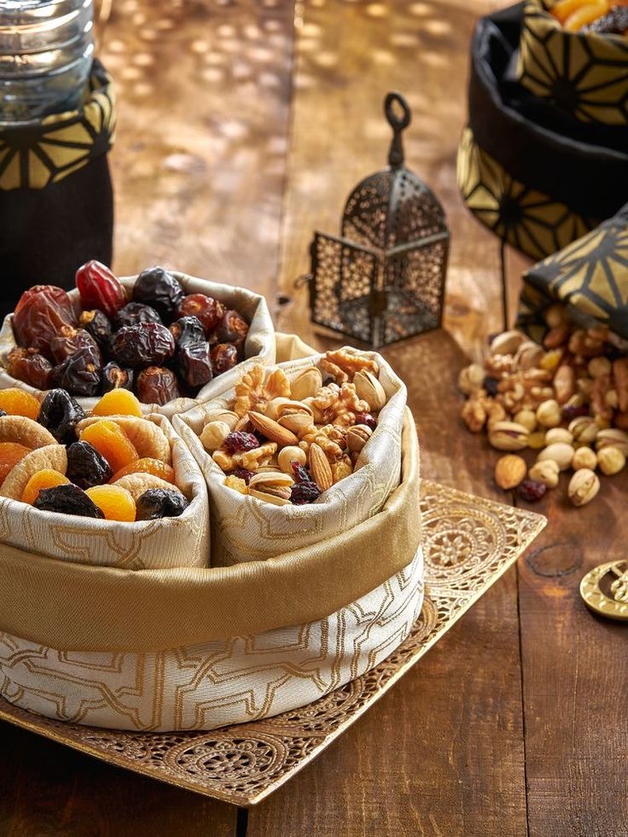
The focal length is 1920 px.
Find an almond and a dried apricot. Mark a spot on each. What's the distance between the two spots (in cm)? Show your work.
Almond: pixel (320, 467), depth ≈ 91.0 cm
Dried apricot: pixel (147, 469), depth ≈ 90.4 cm
Difference in the image plane ≈ 8.1 cm
Depth difference = 91.0 − 90.4 = 0.6 cm
Straight-line distance = √(difference in the image plane² + depth difference²) = √(8.1² + 0.6²) = 8.1 cm
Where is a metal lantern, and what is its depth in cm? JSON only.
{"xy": [382, 253], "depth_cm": 118.5}
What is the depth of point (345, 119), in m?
1.503
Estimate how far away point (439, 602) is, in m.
0.975
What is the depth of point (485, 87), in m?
1.296
